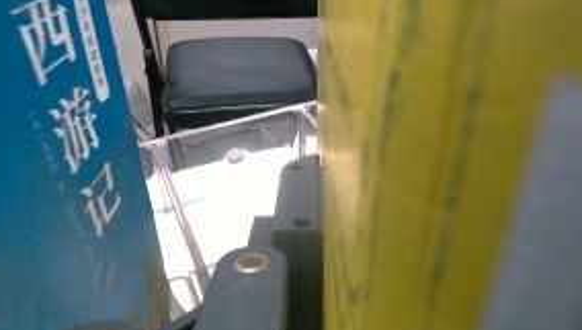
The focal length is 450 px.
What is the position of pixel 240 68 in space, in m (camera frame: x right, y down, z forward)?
(-0.127, -0.247, 1.148)

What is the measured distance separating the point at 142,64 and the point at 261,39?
15.86 inches

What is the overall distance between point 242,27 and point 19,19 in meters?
1.264

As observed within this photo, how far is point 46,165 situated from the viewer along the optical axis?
0.139m

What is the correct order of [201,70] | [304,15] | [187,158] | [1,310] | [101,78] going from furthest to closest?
[201,70] → [304,15] → [187,158] → [101,78] → [1,310]

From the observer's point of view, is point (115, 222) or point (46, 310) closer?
point (46, 310)

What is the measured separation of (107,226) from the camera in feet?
0.600

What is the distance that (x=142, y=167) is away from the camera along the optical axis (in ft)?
0.709

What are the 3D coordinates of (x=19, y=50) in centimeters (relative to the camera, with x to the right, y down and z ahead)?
(-7.5, -3.2, 12.5)

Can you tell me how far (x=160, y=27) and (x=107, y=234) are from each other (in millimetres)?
1159

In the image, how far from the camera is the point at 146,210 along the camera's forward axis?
226mm

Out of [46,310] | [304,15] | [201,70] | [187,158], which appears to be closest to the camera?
[46,310]

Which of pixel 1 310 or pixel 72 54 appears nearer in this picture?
pixel 1 310

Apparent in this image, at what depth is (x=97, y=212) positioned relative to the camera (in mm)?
173

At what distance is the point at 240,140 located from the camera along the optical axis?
9.50 inches

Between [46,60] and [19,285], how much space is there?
0.066m

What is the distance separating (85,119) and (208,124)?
90.6 centimetres

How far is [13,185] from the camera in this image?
4.81 inches

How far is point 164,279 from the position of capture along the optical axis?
25.8cm

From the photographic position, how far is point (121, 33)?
1.345 m

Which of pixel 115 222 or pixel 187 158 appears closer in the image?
pixel 115 222

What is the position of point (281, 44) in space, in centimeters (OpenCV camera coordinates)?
(-2.5, -34.7, 127.8)

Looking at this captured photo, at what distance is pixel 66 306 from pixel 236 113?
0.921 metres
